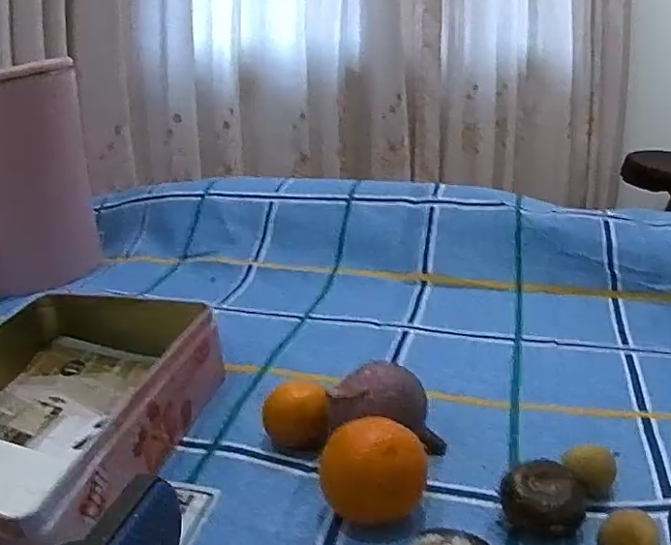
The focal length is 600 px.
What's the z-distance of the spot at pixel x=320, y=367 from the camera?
The spot at pixel x=320, y=367 is at a depth of 37.1 cm.
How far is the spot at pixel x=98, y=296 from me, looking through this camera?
From the lens, the spot at pixel x=98, y=296 is about 38.8 cm away.
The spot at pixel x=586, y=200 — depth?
The camera is separated from the spot at pixel x=586, y=200 by 233.0 cm.
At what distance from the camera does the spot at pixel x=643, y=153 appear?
Seen from the camera, the spot at pixel x=643, y=153 lies at a depth of 206.3 cm.
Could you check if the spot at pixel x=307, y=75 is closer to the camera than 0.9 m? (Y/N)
N
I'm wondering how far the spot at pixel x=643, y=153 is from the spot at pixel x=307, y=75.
A string stretched from the spot at pixel x=307, y=75 to the spot at pixel x=643, y=153 would measure 142.1 cm.
